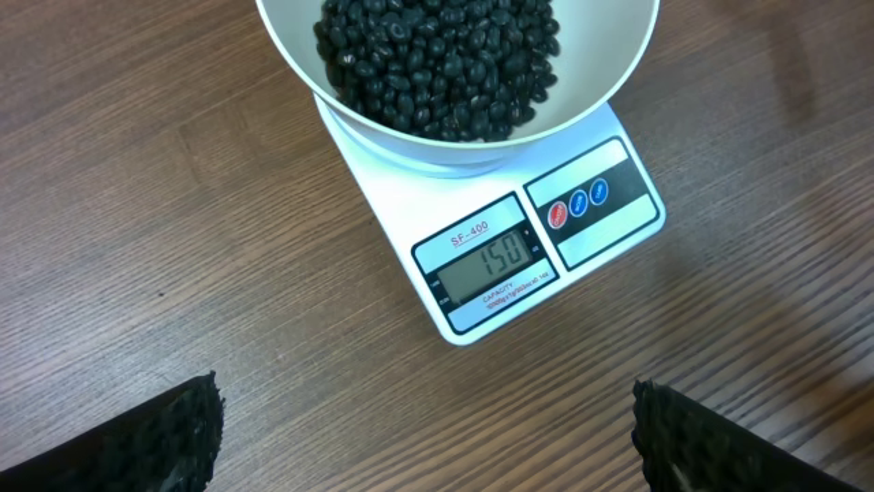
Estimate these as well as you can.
Does the display seen at [490, 268] lie on the left-hand or right-hand side of the gripper?
A: right
B: left
Answer: A: right
Range to the display seen at [490, 268]?
A: 24.5 centimeters
B: 6.3 centimeters
C: 48.6 centimeters
D: 12.4 centimeters
Answer: A: 24.5 centimeters
